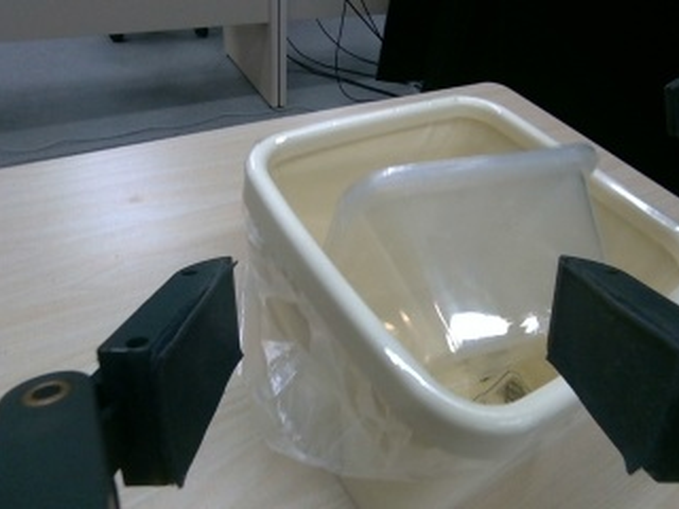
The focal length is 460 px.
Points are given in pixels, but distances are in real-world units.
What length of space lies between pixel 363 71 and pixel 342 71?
0.337 feet

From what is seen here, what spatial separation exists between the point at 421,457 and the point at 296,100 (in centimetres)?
195.0

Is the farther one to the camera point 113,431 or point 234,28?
point 234,28

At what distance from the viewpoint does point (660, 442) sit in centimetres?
6.7

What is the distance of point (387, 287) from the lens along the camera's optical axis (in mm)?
171

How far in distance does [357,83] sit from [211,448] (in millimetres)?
2058

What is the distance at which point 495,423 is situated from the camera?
0.12 metres

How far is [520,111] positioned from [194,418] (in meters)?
0.61

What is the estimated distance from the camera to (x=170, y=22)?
1.57m

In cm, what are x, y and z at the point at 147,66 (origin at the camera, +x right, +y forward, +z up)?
(-84.6, 206.7, 83.0)

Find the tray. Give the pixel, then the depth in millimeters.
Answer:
[484, 244], 178 millimeters

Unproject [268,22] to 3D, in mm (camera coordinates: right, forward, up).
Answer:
(-260, 1705, 856)

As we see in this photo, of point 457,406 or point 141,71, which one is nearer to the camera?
point 457,406

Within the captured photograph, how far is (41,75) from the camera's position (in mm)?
1929

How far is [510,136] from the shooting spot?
254 mm

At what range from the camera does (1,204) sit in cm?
38.3

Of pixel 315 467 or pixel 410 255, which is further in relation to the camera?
pixel 315 467

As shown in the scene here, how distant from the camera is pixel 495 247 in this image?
0.18 meters
